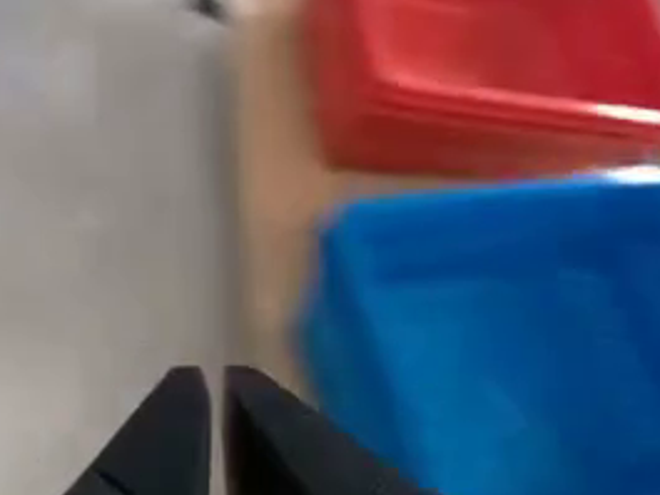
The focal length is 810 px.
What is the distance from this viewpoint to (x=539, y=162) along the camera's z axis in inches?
13.55

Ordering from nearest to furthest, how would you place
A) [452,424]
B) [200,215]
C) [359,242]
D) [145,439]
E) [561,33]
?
1. [145,439]
2. [359,242]
3. [452,424]
4. [200,215]
5. [561,33]

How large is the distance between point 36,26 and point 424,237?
0.20m

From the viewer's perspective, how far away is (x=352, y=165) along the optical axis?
0.33 m

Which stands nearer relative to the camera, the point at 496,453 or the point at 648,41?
the point at 496,453

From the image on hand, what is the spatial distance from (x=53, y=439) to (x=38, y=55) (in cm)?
17.0

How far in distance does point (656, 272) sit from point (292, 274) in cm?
13.6

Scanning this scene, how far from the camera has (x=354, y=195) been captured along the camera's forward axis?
0.33 meters

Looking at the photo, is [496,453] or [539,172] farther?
[539,172]

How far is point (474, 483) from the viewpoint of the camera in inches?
11.28

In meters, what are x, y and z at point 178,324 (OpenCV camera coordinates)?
(-0.061, 0.031, 0.318)

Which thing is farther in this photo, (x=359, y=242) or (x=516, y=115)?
(x=516, y=115)

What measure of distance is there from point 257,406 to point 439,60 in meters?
0.30

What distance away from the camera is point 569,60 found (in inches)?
15.17

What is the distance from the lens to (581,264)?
0.35 metres

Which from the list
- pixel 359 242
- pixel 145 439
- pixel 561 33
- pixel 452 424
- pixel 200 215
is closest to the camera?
pixel 145 439

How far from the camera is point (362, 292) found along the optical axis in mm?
248

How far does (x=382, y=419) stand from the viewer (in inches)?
9.57

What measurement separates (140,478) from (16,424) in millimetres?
228

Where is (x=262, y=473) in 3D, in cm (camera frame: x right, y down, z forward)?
(-0.7, 2.3, 8.2)

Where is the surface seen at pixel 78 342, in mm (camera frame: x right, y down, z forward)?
(-95, 36, 296)

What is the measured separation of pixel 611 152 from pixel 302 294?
0.423 feet

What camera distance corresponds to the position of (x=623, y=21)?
362mm
